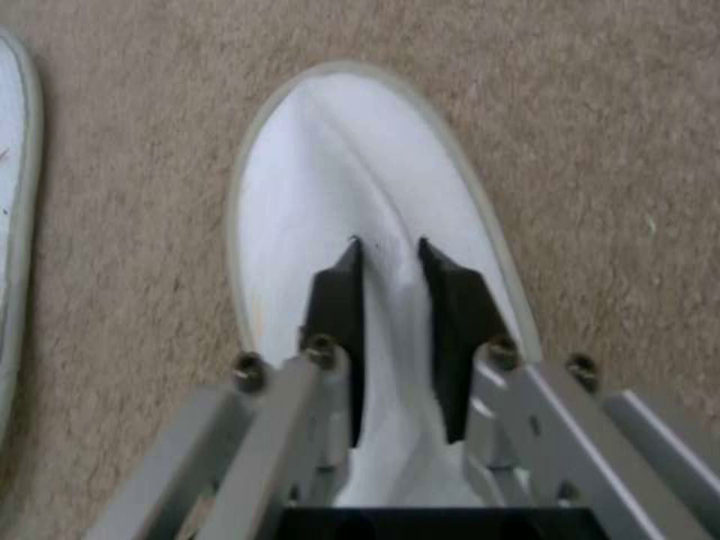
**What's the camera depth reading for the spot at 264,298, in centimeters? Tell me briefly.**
Estimated at 15.8 centimetres.

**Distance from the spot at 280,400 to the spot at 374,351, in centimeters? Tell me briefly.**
I'd say 6.2 centimetres.

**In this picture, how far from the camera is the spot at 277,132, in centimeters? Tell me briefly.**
It's 16.6 centimetres away.

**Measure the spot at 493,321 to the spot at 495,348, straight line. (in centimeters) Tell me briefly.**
Just about 1.0 centimetres.

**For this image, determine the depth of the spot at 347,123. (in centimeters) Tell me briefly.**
The spot at 347,123 sits about 15.7 centimetres away.

